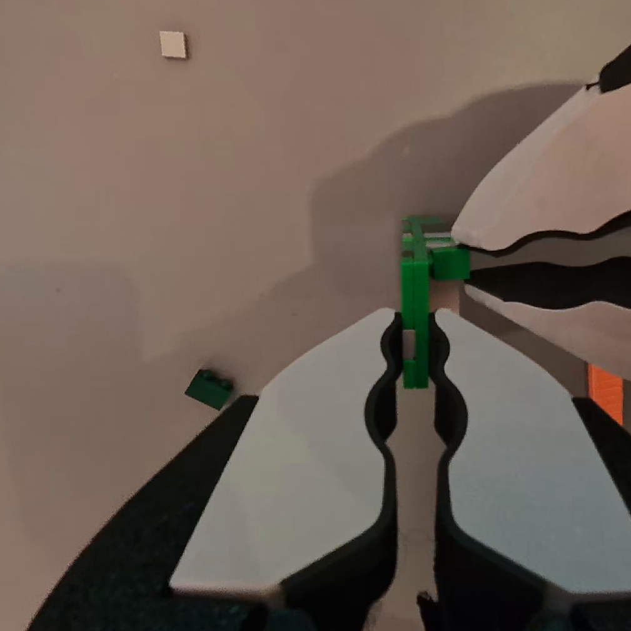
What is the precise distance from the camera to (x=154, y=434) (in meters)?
0.238

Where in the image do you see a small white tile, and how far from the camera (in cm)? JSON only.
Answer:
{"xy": [172, 44], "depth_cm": 19.7}

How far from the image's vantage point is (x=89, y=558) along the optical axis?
0.237 feet

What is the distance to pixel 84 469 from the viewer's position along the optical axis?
242 millimetres

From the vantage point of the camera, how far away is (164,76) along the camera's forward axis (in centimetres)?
20.4

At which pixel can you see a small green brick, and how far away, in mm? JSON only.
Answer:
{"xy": [448, 264], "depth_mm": 130}

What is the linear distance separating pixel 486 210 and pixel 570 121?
0.029 meters

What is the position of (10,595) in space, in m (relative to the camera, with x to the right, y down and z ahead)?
(-0.134, 0.131, 0.258)

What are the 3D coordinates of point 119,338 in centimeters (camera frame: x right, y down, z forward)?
(-7.5, 1.1, 22.8)

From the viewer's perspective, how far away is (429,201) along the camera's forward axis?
0.690 ft

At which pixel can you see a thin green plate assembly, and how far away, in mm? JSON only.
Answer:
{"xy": [414, 302], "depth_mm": 119}

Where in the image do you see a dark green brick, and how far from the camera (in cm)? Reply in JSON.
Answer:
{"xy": [208, 388], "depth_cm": 22.3}

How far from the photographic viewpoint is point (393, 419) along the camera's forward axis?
0.343ft

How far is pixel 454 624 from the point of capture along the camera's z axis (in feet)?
0.847

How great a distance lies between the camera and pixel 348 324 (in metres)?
0.224
